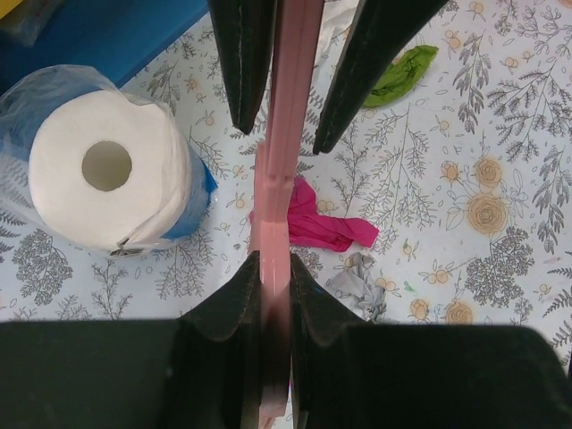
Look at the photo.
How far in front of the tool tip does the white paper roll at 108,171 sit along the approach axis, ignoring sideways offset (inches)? around 4 in
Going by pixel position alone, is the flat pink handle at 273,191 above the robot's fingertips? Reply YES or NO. YES
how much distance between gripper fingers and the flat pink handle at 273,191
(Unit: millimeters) around 49 mm
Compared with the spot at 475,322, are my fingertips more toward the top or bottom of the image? top
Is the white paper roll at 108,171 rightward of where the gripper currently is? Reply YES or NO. NO
